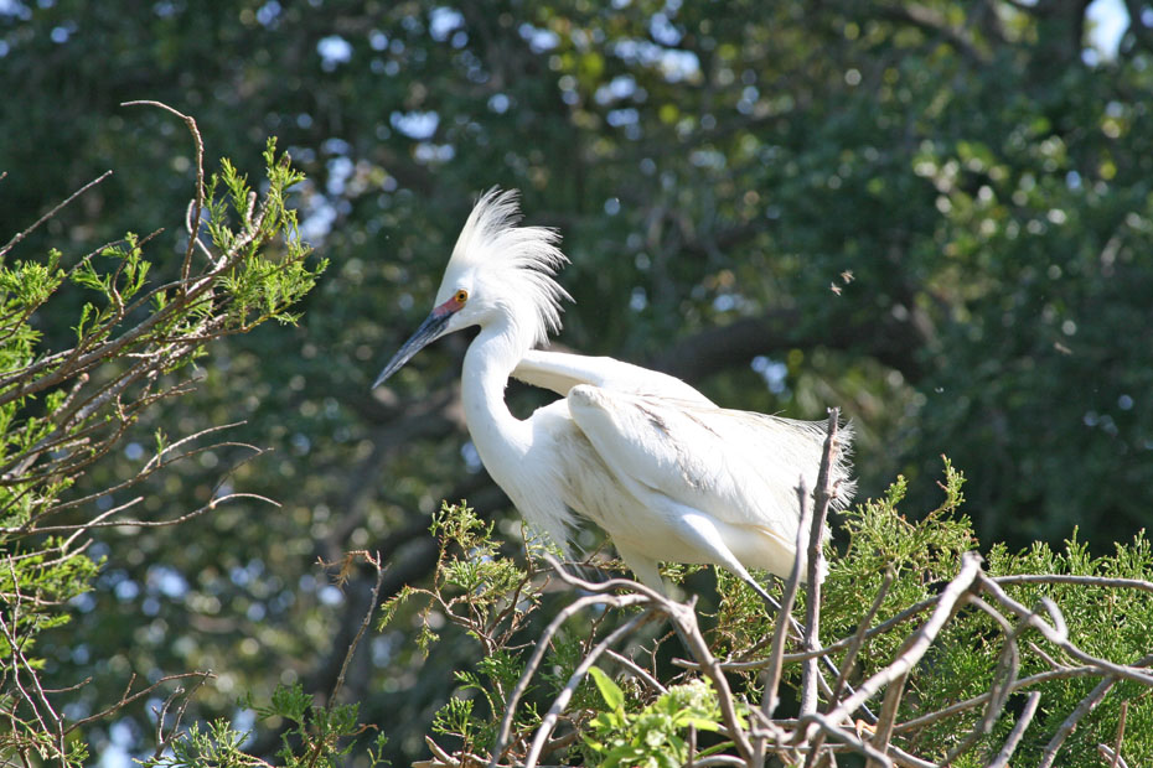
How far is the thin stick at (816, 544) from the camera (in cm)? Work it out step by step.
Endpoints: (829, 411), (808, 714)
Actual size ≈ 20.5 cm
Size in the image = sqrt((829 - 808)^2 + (714 - 411)^2) = 304 px
Focal length ≈ 14280 px
Depth = focal length * actual size / size in the image = 14280 * 20.5 / 304 = 963.0 cm
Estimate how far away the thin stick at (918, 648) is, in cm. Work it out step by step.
Endpoints: (980, 567), (825, 726)
Actual size ≈ 13.5 cm
Size in the image = sqrt((980 - 825)^2 + (726 - 567)^2) = 222 px
Depth = focal length * actual size / size in the image = 14280 * 13.5 / 222 = 868.4 cm
